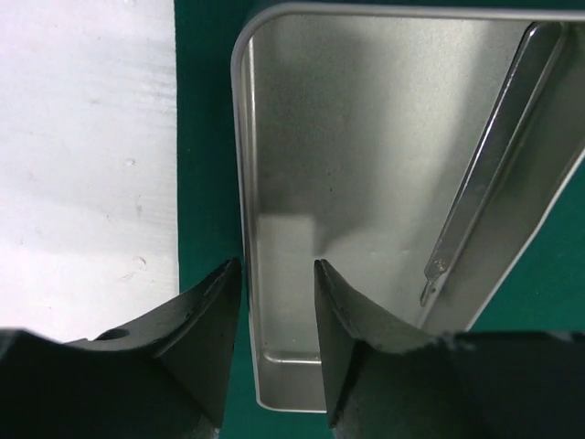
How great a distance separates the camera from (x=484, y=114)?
0.113 metres

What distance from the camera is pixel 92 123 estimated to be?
0.395ft

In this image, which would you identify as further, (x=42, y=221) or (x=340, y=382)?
(x=42, y=221)

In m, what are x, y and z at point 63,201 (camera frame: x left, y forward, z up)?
(0.092, 0.144, 0.009)

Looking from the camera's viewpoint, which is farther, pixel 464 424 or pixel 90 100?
pixel 90 100

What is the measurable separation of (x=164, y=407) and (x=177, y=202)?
0.091 meters

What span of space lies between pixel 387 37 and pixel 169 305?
93mm

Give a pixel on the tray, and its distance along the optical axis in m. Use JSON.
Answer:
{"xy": [366, 137], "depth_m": 0.119}

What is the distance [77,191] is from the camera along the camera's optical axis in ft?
0.460

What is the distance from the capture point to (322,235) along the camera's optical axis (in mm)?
151

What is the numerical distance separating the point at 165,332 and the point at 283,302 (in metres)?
0.111

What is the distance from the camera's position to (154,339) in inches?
2.70

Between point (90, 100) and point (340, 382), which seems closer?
point (340, 382)

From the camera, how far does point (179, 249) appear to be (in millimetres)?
159

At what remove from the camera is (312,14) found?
0.091 meters

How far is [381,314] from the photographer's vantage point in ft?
0.287

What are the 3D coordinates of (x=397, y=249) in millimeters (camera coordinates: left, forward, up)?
(-46, 155, -11)

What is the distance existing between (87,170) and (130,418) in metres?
0.106
